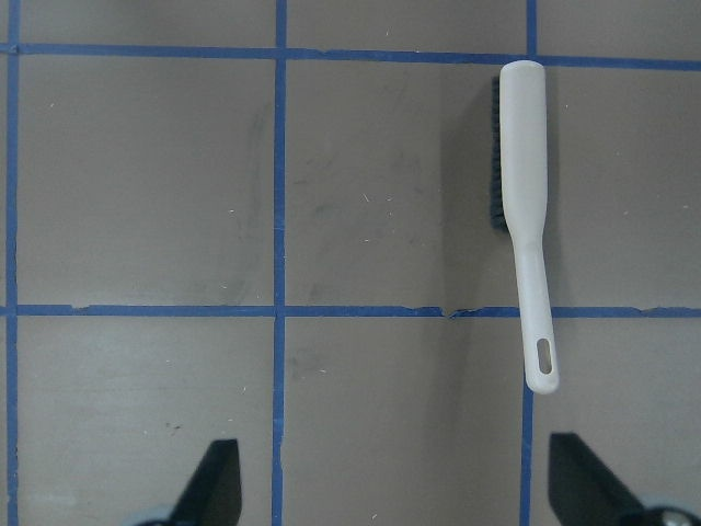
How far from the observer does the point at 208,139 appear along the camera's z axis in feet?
1.530

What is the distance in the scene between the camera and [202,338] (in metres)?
0.472

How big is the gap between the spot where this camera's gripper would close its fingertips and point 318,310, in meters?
0.319

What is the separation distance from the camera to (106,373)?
46.9 cm

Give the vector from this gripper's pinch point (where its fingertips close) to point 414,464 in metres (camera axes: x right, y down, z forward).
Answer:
(0.047, 0.132, 0.324)

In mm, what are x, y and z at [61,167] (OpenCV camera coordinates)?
(-264, -89, 462)

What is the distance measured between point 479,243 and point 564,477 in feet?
1.182

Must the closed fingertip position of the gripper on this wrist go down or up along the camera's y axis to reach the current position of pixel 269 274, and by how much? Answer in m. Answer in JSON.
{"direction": "up", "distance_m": 0.049}

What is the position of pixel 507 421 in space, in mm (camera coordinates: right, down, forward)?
(149, 150, 487)

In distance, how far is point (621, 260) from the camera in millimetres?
487

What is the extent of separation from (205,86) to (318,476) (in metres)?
0.378

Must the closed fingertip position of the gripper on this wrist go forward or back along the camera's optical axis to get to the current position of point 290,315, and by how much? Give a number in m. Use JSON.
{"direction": "forward", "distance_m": 0.315}

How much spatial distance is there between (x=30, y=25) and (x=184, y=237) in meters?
0.235

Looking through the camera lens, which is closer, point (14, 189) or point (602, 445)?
point (14, 189)

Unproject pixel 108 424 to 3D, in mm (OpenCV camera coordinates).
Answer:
(-225, 148, 471)

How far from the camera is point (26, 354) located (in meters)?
0.465

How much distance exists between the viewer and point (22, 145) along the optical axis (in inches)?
18.10

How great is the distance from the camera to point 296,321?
18.72 inches

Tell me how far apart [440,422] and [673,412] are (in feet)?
0.751

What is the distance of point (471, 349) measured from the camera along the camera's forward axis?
1.586ft

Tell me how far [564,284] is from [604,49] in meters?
0.225

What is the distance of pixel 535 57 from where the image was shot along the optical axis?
476 millimetres

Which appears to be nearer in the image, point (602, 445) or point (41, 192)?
point (41, 192)

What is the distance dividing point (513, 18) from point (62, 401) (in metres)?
0.550
